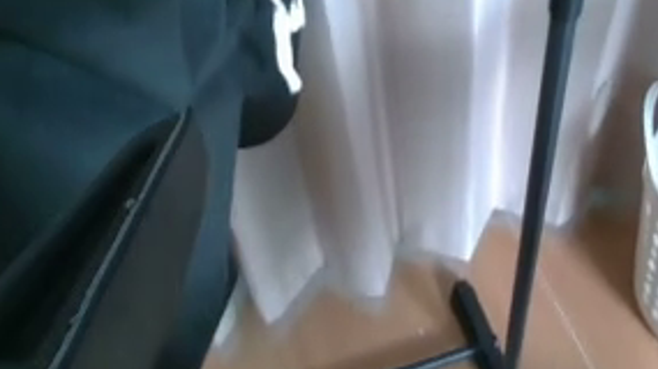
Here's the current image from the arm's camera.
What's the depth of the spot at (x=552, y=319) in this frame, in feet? Approx. 4.1 feet.
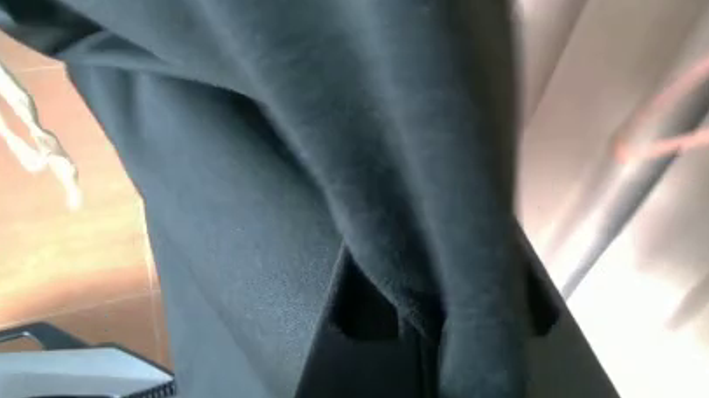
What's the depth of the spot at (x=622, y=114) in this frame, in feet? Approx. 3.1 feet.
